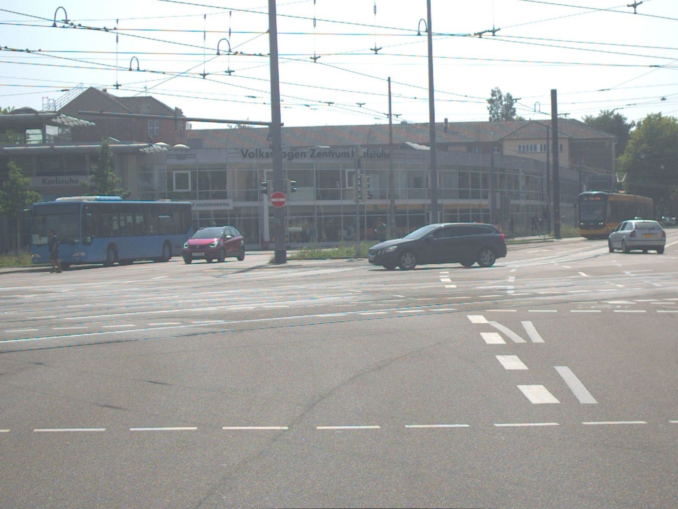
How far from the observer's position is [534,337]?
19.2m

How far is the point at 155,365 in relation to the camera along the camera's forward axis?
52.5ft

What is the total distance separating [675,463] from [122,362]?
823cm

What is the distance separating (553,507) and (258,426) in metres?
3.76

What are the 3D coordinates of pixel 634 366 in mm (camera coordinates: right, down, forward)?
(3241, 1220, 15851)

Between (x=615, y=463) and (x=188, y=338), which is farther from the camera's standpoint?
(x=188, y=338)

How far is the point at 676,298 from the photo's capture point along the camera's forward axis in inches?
1034

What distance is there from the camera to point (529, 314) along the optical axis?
22.9 m

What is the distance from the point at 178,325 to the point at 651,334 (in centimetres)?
700

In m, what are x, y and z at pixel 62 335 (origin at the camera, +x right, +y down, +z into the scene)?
(-3.83, 1.11, 20.20)

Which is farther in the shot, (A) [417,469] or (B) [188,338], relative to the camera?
(B) [188,338]

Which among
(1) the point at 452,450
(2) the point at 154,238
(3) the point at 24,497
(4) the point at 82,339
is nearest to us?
(3) the point at 24,497

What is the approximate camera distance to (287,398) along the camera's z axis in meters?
13.2

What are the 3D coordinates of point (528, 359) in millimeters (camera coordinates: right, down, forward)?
(2184, 1206, 16690)

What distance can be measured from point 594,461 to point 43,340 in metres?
11.2

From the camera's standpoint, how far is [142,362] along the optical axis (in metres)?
16.4

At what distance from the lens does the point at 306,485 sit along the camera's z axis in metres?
8.66

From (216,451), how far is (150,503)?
2023mm

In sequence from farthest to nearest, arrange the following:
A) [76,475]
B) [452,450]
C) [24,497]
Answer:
1. [452,450]
2. [76,475]
3. [24,497]

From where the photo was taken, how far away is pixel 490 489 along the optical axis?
340 inches

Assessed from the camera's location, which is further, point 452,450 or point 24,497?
point 452,450

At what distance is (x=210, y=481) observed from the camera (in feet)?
28.9

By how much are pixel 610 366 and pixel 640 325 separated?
17.0 ft
